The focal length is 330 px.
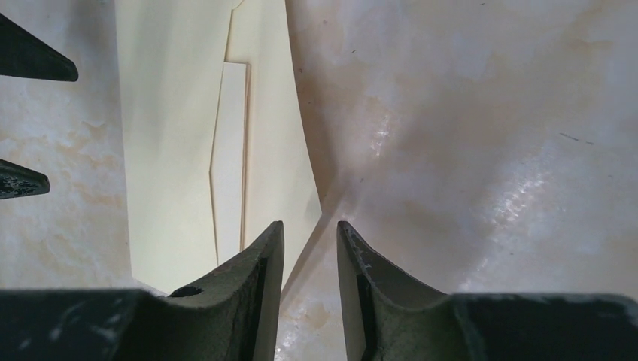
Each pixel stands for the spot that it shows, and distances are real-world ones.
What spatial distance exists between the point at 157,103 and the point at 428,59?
0.567 ft

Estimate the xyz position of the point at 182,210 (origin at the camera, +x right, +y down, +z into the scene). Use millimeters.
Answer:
(-97, 20, 231)

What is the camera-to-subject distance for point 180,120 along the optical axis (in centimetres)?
21.2

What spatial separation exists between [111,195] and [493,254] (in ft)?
0.891

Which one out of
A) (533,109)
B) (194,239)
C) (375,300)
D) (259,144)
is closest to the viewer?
(375,300)

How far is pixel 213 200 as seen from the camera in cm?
21.7

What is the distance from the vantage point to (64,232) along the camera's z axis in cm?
29.9

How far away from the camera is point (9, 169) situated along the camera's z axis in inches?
6.04

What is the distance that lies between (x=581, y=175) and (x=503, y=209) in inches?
1.28

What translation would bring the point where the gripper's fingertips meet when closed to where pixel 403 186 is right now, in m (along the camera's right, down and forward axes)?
(0.047, -0.018, 0.016)

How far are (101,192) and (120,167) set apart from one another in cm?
3.7

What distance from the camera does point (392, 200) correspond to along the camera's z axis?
0.554 feet

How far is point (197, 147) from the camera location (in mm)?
211

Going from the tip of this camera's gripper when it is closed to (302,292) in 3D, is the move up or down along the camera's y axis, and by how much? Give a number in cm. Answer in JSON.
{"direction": "down", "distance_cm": 4.9}

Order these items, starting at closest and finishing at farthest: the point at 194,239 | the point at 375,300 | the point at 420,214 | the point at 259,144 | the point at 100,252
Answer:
the point at 375,300 → the point at 420,214 → the point at 259,144 → the point at 194,239 → the point at 100,252

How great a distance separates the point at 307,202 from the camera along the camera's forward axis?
18.8cm

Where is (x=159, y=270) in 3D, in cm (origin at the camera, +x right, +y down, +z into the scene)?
(-12.6, 6.9, 25.6)

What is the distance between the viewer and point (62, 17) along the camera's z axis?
9.23 inches

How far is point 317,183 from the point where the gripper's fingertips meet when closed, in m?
0.040

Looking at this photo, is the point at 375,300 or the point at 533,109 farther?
the point at 533,109

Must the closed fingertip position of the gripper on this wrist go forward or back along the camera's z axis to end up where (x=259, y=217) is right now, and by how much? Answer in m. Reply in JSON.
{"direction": "forward", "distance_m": 0.056}

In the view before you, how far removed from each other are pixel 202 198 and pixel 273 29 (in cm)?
11.7

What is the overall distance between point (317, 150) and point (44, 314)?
6.01 inches

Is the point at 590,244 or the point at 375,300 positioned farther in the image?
the point at 590,244

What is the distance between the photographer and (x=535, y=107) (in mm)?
135

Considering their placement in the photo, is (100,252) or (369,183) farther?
(100,252)

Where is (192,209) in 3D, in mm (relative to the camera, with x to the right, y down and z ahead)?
(-89, 19, 226)
